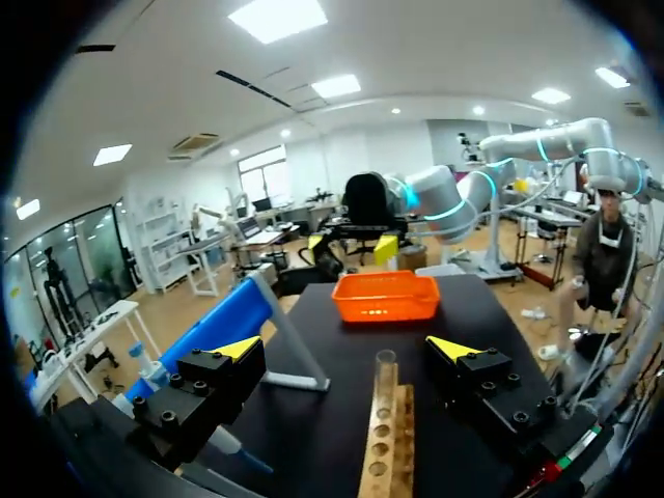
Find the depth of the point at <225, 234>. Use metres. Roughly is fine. Approximately 3.08 metres.
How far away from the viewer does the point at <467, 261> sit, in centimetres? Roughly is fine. Approximately 228 centimetres.
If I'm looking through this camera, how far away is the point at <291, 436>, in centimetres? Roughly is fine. Approximately 30 centimetres.
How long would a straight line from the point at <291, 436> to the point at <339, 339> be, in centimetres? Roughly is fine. Approximately 30 centimetres.
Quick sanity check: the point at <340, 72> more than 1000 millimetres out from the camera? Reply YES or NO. YES.
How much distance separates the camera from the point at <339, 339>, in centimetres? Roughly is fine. Approximately 56 centimetres.
